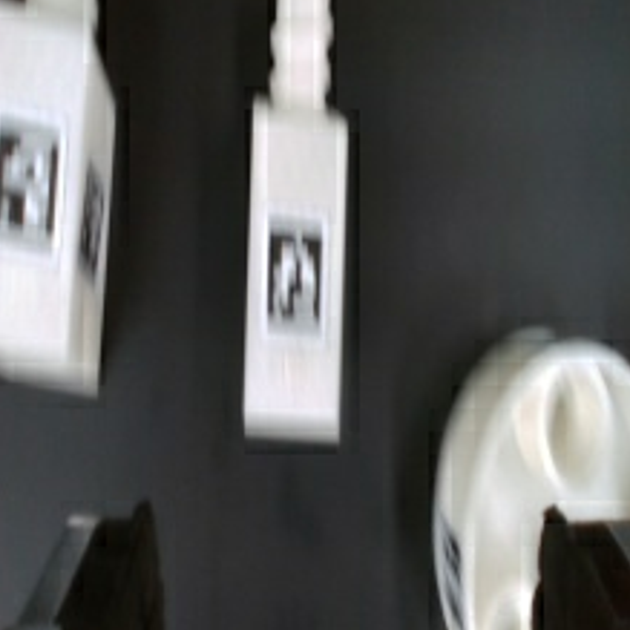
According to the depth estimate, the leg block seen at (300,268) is 6.7 inches from the camera.
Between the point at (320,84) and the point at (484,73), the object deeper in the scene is the point at (484,73).
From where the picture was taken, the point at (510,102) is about 8.4 inches away.
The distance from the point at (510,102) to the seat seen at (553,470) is 3.8 inches.
